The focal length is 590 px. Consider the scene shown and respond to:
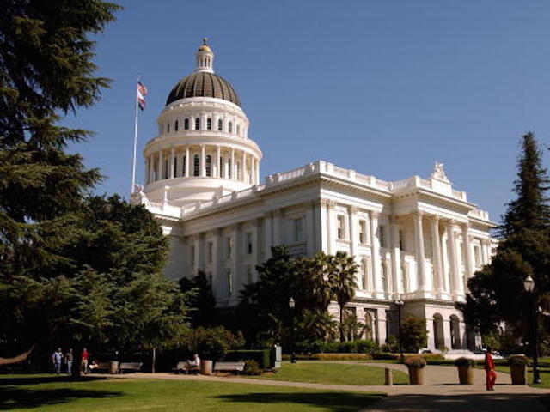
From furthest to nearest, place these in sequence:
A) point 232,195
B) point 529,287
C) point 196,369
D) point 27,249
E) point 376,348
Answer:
point 232,195 > point 376,348 > point 196,369 > point 529,287 > point 27,249

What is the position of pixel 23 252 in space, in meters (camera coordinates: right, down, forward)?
(-6.89, 1.28, 16.30)

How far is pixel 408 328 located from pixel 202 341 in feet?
63.2

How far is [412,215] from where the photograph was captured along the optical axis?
195 feet

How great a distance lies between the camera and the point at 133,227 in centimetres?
3619

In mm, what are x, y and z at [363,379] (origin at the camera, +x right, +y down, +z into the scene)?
(4055, 7934, 27109)

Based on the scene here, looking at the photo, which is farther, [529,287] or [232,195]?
[232,195]

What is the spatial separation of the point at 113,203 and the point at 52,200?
60.0ft

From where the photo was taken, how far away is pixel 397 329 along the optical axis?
5631cm

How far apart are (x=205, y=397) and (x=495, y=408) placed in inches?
360

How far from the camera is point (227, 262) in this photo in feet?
217

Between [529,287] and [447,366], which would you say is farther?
[447,366]

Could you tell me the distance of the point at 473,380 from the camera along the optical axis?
25844 mm

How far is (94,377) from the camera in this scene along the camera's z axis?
101 ft

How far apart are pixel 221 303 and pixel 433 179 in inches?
1036

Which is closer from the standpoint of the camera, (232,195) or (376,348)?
(376,348)

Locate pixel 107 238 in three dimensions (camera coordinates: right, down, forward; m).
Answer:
(-7.28, 1.40, 25.91)

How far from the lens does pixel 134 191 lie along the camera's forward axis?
254ft

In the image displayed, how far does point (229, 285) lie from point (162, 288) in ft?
134

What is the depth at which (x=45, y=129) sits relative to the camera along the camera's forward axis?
1728cm

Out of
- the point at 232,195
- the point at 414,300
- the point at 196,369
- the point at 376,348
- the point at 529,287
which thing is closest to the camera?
the point at 529,287

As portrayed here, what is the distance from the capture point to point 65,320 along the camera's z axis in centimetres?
1988

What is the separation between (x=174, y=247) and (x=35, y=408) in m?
53.4
